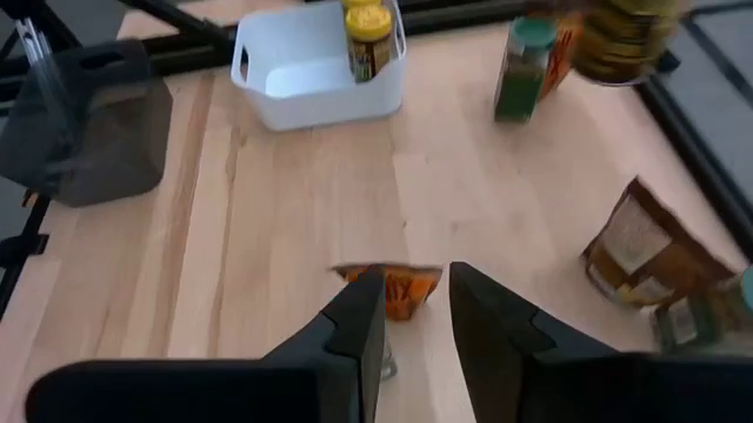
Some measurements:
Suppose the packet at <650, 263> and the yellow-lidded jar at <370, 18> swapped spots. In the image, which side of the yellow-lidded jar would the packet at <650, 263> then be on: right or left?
Left.
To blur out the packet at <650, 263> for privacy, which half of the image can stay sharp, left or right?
Left.
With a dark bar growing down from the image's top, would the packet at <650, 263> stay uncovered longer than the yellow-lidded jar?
Yes.
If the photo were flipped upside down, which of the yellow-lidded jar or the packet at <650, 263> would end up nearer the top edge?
The packet.
